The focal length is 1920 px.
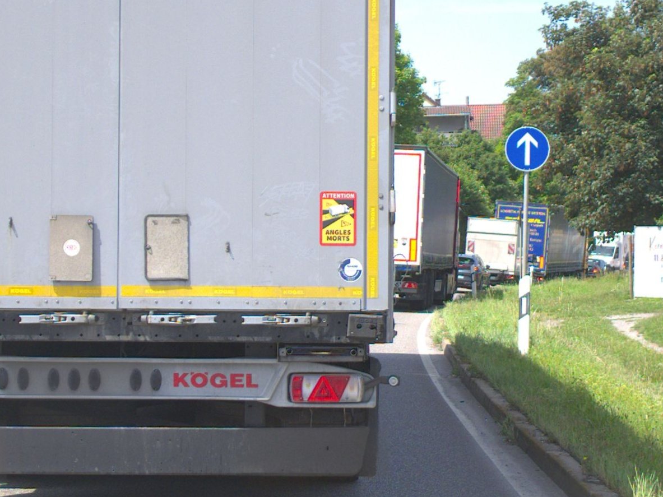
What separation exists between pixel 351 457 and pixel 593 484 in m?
2.54

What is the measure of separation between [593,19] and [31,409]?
52878 mm

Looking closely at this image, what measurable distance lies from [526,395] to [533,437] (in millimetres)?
2487

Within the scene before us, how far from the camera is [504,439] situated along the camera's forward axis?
48.0 feet

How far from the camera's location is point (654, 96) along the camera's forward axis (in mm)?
50531

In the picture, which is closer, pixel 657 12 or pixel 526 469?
pixel 526 469

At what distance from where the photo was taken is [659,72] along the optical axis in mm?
51010

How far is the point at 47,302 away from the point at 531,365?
11.8 m

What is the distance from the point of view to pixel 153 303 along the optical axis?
8.79 m

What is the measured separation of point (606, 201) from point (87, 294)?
46.8m

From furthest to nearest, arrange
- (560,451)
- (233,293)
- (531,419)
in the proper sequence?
(531,419), (560,451), (233,293)

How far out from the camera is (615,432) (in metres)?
13.2

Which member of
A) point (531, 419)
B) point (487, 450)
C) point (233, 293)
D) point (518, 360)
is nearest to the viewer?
point (233, 293)

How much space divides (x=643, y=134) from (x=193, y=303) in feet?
141

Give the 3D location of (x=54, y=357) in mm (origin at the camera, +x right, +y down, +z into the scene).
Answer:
(-1556, 606, 10754)

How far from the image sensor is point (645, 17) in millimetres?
53287

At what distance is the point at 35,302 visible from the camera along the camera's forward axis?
346 inches

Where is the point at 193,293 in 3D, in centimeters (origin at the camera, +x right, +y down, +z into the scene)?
(-63, 21, 877)

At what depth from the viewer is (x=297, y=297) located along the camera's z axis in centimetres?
879

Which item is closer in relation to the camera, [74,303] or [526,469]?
[74,303]

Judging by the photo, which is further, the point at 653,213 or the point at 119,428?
the point at 653,213

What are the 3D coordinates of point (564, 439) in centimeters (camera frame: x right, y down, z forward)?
(159, 129, 1315)

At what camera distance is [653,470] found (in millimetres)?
11018
